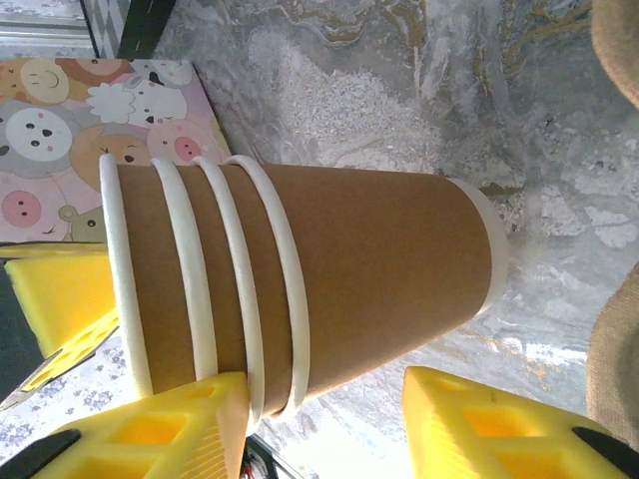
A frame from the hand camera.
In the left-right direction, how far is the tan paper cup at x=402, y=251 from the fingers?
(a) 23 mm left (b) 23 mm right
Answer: b
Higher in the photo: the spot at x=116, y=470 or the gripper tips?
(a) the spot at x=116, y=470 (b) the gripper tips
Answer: b
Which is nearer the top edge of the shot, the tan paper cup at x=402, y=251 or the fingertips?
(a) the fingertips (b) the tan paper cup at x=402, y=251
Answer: b
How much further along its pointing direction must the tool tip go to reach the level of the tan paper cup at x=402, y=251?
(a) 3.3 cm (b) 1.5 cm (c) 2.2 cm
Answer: a
